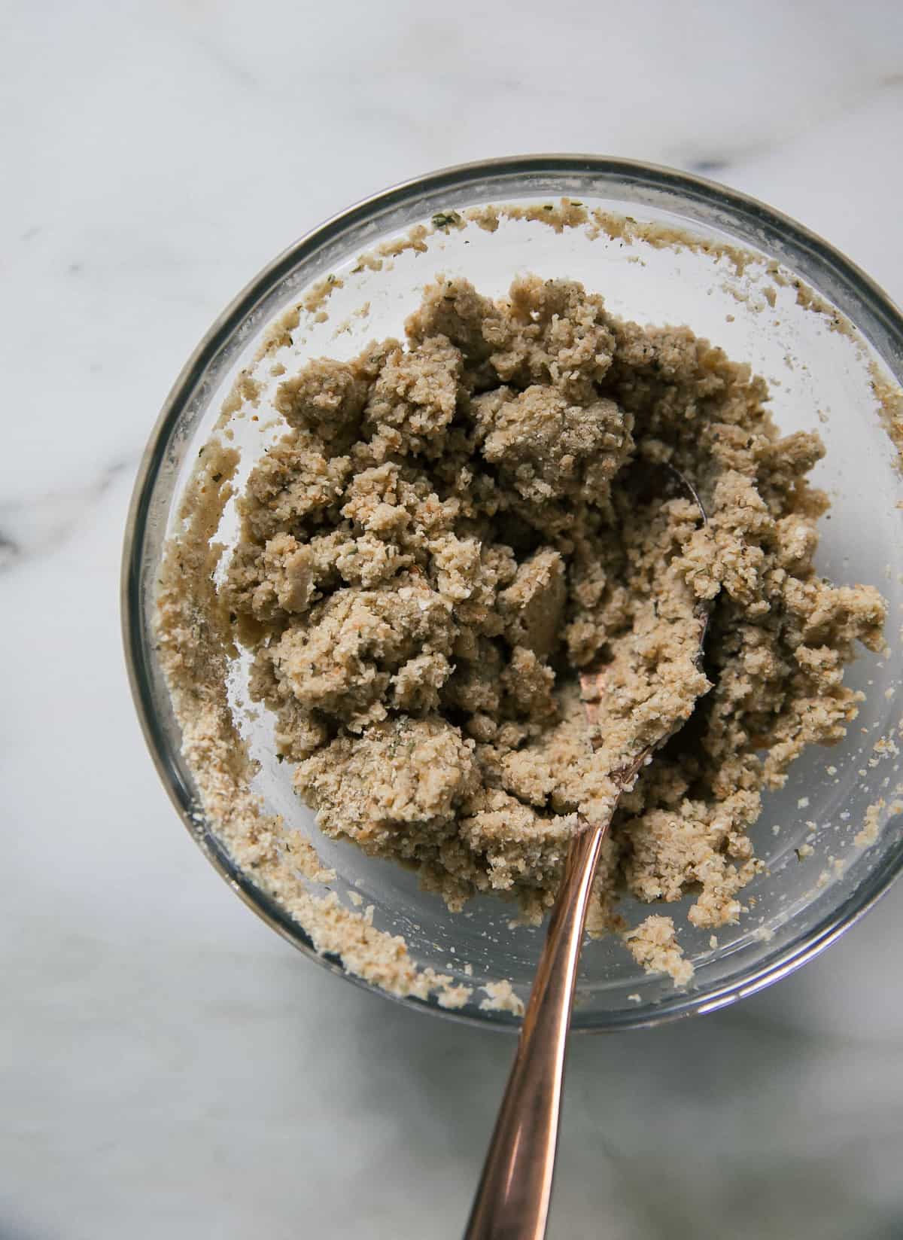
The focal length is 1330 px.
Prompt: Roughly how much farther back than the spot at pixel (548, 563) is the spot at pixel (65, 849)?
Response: about 4.7 cm

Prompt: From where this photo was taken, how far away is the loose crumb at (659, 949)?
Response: about 28.5 cm

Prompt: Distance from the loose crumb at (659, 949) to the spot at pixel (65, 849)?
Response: about 15.1 cm

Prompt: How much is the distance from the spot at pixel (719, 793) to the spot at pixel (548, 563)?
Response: about 6.3 cm

